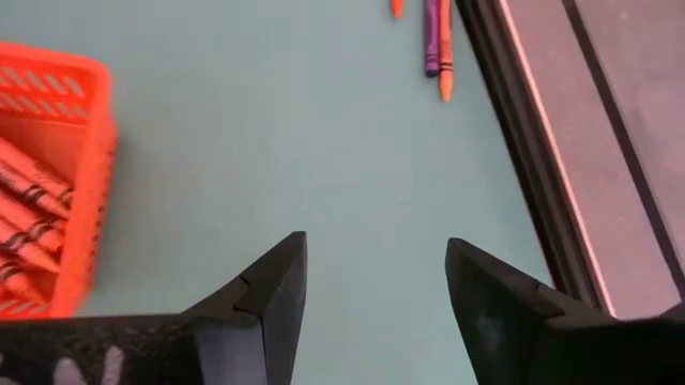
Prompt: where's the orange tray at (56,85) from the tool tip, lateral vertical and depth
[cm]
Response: 13.2 to the left; 4.8 up; 5.7 forward

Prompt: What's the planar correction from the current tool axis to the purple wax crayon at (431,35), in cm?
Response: 4.8 to the right; 7.3 up

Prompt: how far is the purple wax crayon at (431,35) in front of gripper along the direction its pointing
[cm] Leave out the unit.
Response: 16.0

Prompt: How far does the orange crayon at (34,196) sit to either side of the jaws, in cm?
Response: 15.1 to the left

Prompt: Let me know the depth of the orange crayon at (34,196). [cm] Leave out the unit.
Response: 15.8

